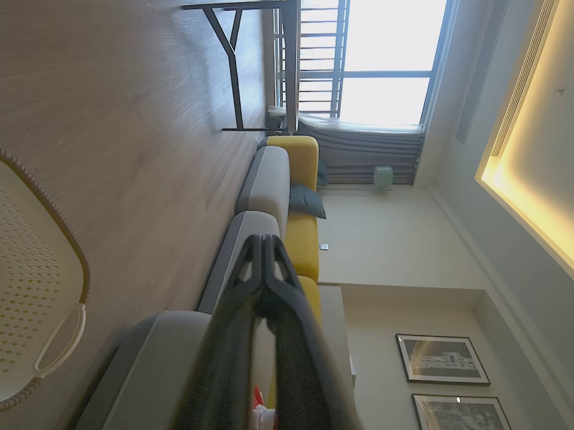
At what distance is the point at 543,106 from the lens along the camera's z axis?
98.24 inches

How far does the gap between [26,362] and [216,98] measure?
60.36 inches

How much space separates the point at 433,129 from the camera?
379.1 centimetres

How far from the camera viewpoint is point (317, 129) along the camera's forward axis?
3974 mm

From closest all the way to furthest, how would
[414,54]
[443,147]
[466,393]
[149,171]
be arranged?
[149,171]
[466,393]
[414,54]
[443,147]

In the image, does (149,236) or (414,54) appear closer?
(149,236)

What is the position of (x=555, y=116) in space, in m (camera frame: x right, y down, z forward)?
(2.177, -0.800, 2.372)

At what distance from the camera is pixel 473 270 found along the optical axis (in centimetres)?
300.6

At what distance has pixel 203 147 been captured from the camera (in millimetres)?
1438

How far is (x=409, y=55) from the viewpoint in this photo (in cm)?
357.7

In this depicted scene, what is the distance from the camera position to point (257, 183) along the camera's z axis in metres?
2.30

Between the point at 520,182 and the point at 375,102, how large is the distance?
1987mm

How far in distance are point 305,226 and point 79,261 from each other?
2.45 metres

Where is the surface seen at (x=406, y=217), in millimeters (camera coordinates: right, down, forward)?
(1492, 22, 3737)

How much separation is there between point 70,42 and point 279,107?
11.360ft

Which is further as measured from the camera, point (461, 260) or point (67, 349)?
point (461, 260)

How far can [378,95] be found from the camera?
154.07 inches

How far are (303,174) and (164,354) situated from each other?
275.1 centimetres

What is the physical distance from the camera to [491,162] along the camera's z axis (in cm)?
303.4

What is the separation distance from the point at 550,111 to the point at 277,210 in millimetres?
2404

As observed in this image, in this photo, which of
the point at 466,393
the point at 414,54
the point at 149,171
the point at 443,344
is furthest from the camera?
the point at 414,54

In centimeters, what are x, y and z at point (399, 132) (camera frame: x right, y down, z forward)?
(149.8, -111.2, 396.2)

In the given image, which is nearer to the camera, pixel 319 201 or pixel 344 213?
pixel 319 201
